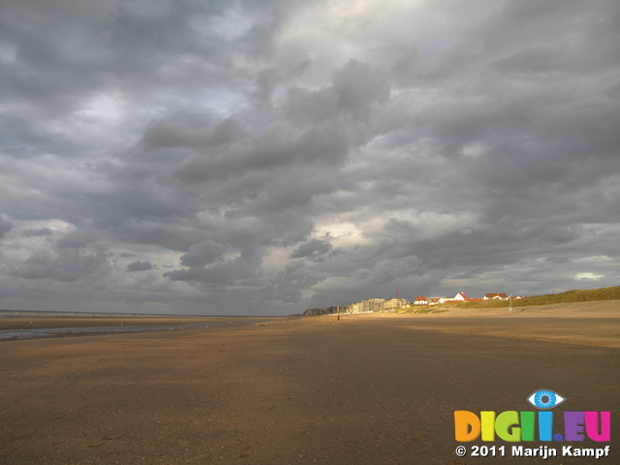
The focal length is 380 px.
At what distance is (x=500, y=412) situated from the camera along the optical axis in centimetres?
789

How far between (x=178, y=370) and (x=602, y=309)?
5555 cm

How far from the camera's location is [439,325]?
43.3 m

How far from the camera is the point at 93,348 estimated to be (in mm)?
22984

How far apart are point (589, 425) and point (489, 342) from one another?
1523cm

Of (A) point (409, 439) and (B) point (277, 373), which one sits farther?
(B) point (277, 373)

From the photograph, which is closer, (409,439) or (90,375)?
(409,439)

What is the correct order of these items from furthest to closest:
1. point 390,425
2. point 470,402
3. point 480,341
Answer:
point 480,341 > point 470,402 > point 390,425

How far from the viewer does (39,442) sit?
6754mm

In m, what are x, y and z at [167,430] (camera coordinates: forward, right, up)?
(7.33, -2.75, -3.81)

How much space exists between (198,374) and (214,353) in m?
6.67

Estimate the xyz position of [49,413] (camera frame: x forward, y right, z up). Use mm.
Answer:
(8633, -5897, -4096)

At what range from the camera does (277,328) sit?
4834cm

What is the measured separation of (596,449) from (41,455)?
8.90 metres

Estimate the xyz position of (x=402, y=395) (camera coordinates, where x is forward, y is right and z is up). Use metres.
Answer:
(9.49, 2.31, -4.07)

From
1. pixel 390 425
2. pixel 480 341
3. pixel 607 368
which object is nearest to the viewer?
pixel 390 425

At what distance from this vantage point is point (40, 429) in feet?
24.5

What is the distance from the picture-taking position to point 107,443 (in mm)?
6672

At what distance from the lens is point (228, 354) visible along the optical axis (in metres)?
19.2

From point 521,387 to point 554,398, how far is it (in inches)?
43.0

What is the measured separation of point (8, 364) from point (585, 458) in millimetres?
20274

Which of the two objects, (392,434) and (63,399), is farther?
(63,399)

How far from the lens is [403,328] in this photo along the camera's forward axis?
3794 cm
